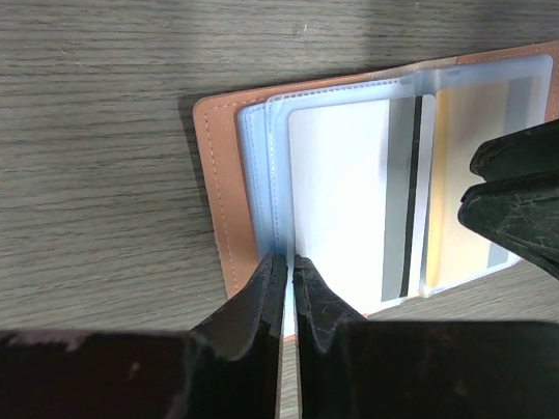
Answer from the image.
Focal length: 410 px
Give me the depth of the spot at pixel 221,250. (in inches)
5.7 inches

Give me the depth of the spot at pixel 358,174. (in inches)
5.7 inches

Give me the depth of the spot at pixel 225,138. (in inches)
5.1 inches

